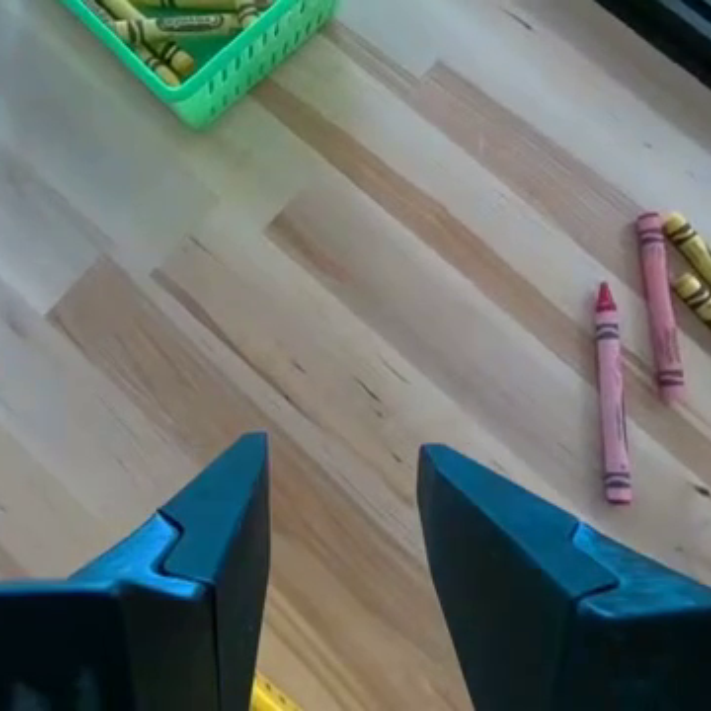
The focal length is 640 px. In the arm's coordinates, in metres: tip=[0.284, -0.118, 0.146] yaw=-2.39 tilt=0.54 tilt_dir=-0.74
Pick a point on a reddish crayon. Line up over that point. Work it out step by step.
Reddish crayon: at (664, 332)
Where the gripper would land: (344, 468)
Error right in the image ≈ 0.133 m
Error up in the image ≈ 0.055 m
Image right, in the arm's axes = (cos(yaw), sin(yaw)) = (cos(-2.39), sin(-2.39)) = (-0.731, -0.683)
Image up, in the arm's axes = (-sin(yaw), cos(yaw)) = (0.683, -0.731)
Move = error right · image right + error up · image up = 0.133 · (-0.731, -0.683) + 0.055 · (0.683, -0.731) = (-0.060, -0.131) m
Target = tip + move = (0.284, -0.118) + (-0.060, -0.131) = (0.224, -0.249) m
Length of the move = √((-0.060)² + (-0.131)²) = 0.144 m
Lined up to begin with (within 0.02 m)? 0.144 ≥ 0.02, so no
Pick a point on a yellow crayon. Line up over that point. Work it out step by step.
Yellow crayon: at (708, 307)
Where the gripper would land: (344, 468)
Error right in the image ≈ 0.151 m
Error up in the image ≈ 0.067 m
Image right, in the arm's axes = (cos(yaw), sin(yaw)) = (cos(-2.39), sin(-2.39)) = (-0.731, -0.683)
Image up, in the arm's axes = (-sin(yaw), cos(yaw)) = (0.683, -0.731)
Move = error right · image right + error up · image up = 0.151 · (-0.731, -0.683) + 0.067 · (0.683, -0.731) = (-0.065, -0.152) m
Target = tip + move = (0.284, -0.118) + (-0.065, -0.152) = (0.219, -0.270) m
Length of the move = √((-0.065)² + (-0.152)²) = 0.165 m
Lined up to begin with (within 0.02 m)? 0.165 ≥ 0.02, so no
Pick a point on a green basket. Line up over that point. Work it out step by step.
Green basket: at (234, 62)
Where the gripper would land: (344, 468)
Error right in the image ≈ -0.042 m
Error up in the image ≈ 0.153 m
Image right, in the arm's axes = (cos(yaw), sin(yaw)) = (cos(-2.39), sin(-2.39)) = (-0.731, -0.683)
Image up, in the arm's axes = (-sin(yaw), cos(yaw)) = (0.683, -0.731)
Move = error right · image right + error up · image up = -0.042 · (-0.731, -0.683) + 0.153 · (0.683, -0.731) = (0.135, -0.083) m
Target = tip + move = (0.284, -0.118) + (0.135, -0.083) = (0.419, -0.201) m
Length of the move = √(0.135² + (-0.083)²) = 0.158 m
Lined up to begin with (within 0.02 m)? 0.158 ≥ 0.02, so no
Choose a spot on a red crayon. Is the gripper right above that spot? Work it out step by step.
Red crayon: at (607, 309)
Where the gripper would land: (344, 468)
Error right in the image ≈ 0.110 m
Error up in the image ≈ 0.066 m
Image right, in the arm's axes = (cos(yaw), sin(yaw)) = (cos(-2.39), sin(-2.39)) = (-0.731, -0.683)
Image up, in the arm's axes = (-sin(yaw), cos(yaw)) = (0.683, -0.731)
Move = error right · image right + error up · image up = 0.110 · (-0.731, -0.683) + 0.066 · (0.683, -0.731) = (-0.035, -0.123) m
Target = tip + move = (0.284, -0.118) + (-0.035, -0.123) = (0.249, -0.241) m
Length of the move = √((-0.035)² + (-0.123)²) = 0.128 m
Lined up (within 0.02 m)? 0.128 ≥ 0.02, so no
